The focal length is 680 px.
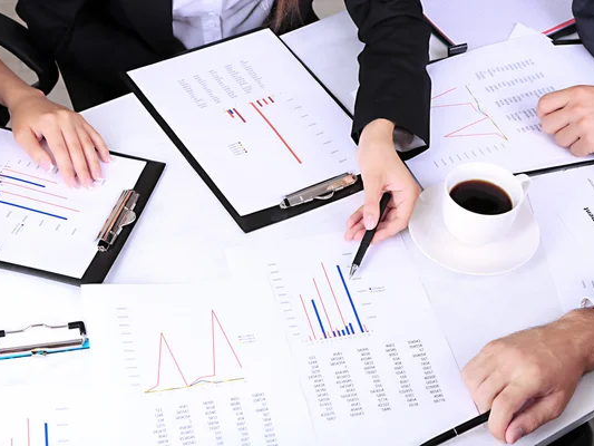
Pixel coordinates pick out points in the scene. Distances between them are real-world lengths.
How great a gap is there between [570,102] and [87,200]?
81 centimetres

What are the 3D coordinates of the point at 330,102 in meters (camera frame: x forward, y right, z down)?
(1.21, 0.06, -0.21)

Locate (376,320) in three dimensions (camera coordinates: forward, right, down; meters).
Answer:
(0.93, 0.11, 0.13)

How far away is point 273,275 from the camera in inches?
38.1

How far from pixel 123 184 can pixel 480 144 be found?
59 cm

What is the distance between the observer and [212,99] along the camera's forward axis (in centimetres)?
119

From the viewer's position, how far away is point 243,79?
123 centimetres

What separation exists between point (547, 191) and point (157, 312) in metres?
0.64

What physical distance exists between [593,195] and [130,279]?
73 centimetres

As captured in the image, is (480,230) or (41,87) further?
(41,87)

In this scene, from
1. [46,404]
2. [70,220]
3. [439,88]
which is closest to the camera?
[46,404]

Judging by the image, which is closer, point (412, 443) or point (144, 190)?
point (412, 443)

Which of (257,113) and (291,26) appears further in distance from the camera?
(291,26)

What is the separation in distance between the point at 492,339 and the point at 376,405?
0.19 metres

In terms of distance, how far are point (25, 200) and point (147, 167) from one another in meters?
0.19

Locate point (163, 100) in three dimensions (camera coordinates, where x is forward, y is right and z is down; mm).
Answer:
(1193, -233, -213)

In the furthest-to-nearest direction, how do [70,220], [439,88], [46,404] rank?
[439,88] > [70,220] > [46,404]

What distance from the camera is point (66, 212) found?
3.33 feet

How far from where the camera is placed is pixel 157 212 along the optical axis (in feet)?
3.44

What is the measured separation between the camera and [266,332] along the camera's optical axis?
2.98 feet

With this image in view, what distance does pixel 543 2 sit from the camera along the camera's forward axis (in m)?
1.42

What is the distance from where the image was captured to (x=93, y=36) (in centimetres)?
143

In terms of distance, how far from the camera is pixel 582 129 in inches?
44.9
